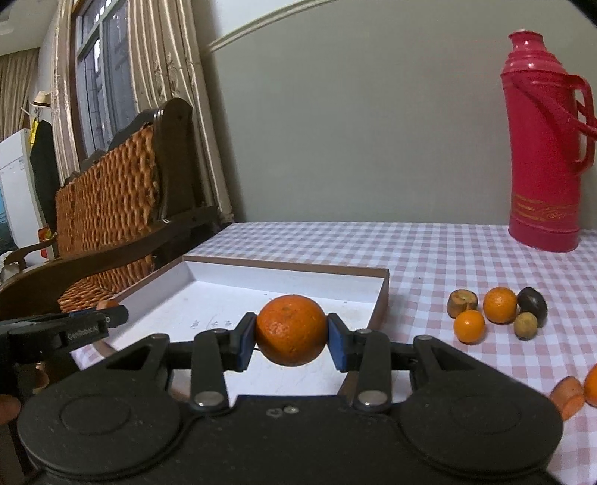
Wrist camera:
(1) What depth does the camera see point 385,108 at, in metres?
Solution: 0.491 m.
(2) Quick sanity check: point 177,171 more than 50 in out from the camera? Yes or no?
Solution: No.
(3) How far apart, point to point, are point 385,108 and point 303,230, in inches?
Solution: 12.4 in.
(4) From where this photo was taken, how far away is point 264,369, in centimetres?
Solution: 23.8 cm.
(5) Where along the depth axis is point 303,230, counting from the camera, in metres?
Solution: 0.596 m.
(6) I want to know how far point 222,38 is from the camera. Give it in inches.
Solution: 23.3 in.
